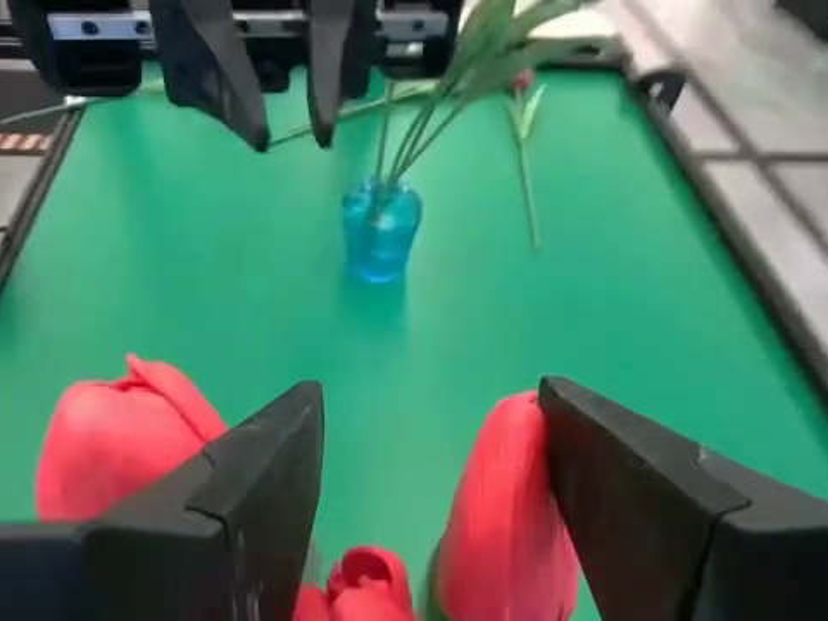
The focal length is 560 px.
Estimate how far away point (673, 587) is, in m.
0.067
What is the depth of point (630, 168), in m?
0.677
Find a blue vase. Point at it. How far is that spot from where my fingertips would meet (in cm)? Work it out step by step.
Where the fingertips would meet: at (437, 402), depth ≈ 10.9 cm
Blue vase: at (382, 209), depth ≈ 47.9 cm
Forward = object depth − fingertip depth = 47.9 − 10.9 = 37.0 cm
Right of the fingertips ≈ -1.1 cm
Down from the fingertips ≈ -10.2 cm
Distance = √(forward² + right² + down²) = √(37.0² + (-1.1)² + (-10.2)²) = 38.4 cm
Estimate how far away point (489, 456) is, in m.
0.101
